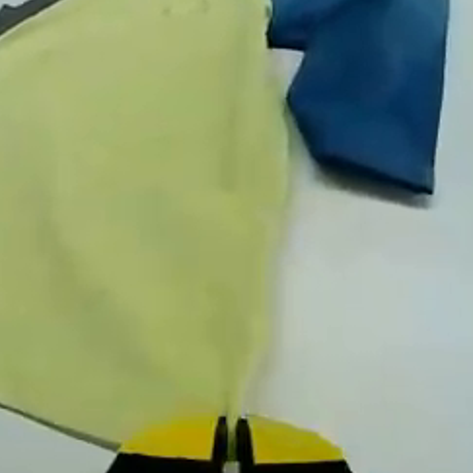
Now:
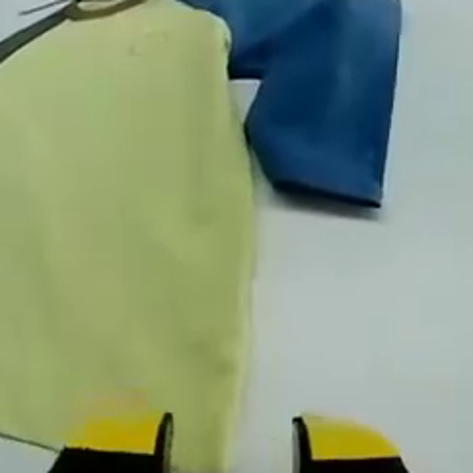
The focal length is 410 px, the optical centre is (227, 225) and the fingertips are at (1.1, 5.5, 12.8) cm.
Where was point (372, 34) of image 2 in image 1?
[421, 17]
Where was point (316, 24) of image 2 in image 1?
[362, 1]
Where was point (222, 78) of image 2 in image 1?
[261, 47]
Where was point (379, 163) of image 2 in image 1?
[430, 148]
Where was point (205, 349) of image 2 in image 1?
[225, 323]
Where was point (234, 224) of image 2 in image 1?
[266, 196]
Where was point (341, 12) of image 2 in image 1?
out of view
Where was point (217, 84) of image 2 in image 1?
[254, 52]
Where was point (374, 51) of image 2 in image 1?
[424, 34]
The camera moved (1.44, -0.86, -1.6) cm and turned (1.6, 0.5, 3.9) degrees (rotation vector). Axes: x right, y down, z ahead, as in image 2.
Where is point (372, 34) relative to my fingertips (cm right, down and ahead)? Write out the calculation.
Match in image 1: (421, 17)
Lens distortion: too large to triangulate
Estimated depth ≈ 24.1 cm
Right of the camera ≈ 9.7 cm
Down from the camera ≈ -12.8 cm
Offset = (right, down, depth) - fingertips = (9.7, -12.8, 24.1) - (1.1, 5.5, 12.8) = (8.6, -18.3, 11.3) cm
Between the fingers? no
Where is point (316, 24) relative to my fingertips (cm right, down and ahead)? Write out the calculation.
Match in image 1: (362, 1)
Lens distortion: too large to triangulate
Estimated depth ≈ 24.2 cm
Right of the camera ≈ 5.8 cm
Down from the camera ≈ -13.2 cm
Offset = (right, down, depth) - fingertips = (5.8, -13.2, 24.2) - (1.1, 5.5, 12.8) = (4.7, -18.7, 11.4) cm
Between the fingers? no
